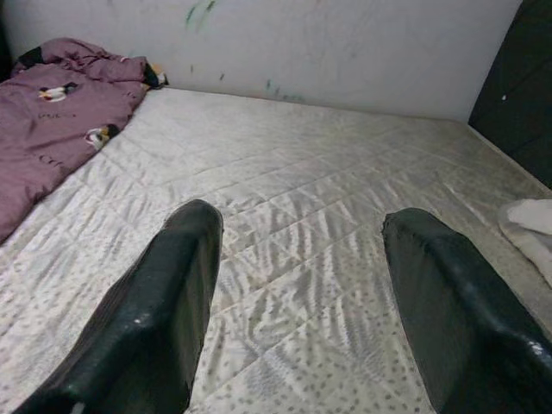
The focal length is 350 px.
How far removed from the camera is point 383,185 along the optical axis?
3.106 ft

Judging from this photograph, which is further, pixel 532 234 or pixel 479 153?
pixel 479 153

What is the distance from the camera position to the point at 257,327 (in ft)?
1.75

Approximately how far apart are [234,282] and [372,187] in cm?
49.7

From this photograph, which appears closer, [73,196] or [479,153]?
[73,196]

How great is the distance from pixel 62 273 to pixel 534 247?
2.959 ft

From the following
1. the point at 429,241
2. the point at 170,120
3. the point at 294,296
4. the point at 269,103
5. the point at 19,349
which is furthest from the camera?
the point at 269,103

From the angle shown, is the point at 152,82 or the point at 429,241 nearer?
the point at 429,241

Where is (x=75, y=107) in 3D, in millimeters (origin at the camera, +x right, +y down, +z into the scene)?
(-594, -284, 1032)

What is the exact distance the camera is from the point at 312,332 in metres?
0.54

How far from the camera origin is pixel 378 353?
520 millimetres

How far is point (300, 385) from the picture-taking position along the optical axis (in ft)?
1.53

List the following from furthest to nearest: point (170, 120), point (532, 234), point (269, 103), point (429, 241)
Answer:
point (269, 103)
point (170, 120)
point (532, 234)
point (429, 241)

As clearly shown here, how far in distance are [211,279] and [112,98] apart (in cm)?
119.9

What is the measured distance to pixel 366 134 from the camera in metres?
1.23

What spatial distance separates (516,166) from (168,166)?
110.1 centimetres

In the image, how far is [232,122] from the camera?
1171 millimetres

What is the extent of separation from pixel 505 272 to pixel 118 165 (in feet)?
2.97

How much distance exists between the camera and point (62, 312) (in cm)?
51.3

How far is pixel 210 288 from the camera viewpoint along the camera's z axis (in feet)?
0.29

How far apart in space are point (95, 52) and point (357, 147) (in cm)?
101.3

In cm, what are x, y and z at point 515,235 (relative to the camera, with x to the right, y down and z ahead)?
(53.2, 7.2, 78.1)

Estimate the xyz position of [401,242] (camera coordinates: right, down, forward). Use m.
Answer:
(0.033, 0.010, 0.093)
